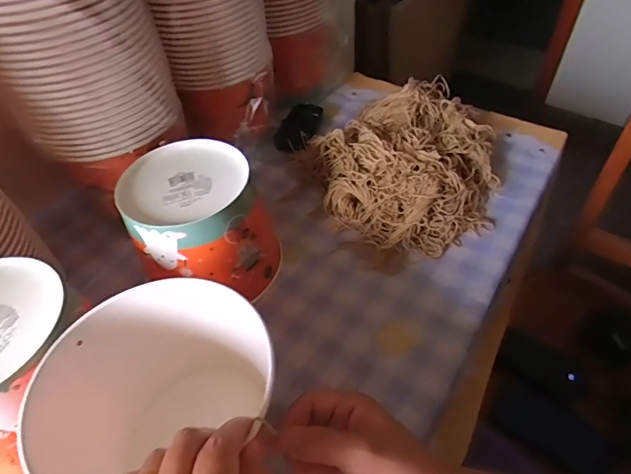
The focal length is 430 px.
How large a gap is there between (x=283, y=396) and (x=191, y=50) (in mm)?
406

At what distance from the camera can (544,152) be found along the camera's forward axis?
0.634 m

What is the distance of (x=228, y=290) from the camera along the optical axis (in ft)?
1.110

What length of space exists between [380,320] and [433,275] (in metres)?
0.090

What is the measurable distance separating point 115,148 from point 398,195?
12.74 inches

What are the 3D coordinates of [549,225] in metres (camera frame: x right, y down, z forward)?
(0.471, -0.023, 0.834)

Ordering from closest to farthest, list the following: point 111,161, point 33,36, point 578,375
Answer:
point 33,36 < point 111,161 < point 578,375

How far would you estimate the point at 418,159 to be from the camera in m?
0.550

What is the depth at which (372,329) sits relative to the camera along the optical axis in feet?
1.493

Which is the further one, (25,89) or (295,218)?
(295,218)

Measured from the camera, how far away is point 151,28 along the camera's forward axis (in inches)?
18.03

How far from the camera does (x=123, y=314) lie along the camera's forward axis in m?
0.345

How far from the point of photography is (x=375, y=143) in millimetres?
551

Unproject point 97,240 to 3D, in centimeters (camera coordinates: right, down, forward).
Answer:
(-29.0, 0.4, 58.5)

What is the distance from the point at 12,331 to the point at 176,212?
156 millimetres

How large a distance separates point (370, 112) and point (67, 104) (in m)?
0.391

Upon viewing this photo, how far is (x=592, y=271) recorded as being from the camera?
2.746 ft

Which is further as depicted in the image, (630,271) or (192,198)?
(630,271)

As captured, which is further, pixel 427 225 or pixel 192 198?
pixel 427 225

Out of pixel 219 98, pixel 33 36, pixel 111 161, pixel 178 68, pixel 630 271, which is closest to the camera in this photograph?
pixel 33 36

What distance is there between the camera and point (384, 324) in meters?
0.457

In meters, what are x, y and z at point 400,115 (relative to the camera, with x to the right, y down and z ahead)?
(0.123, -0.175, 0.605)

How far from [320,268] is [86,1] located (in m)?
0.345
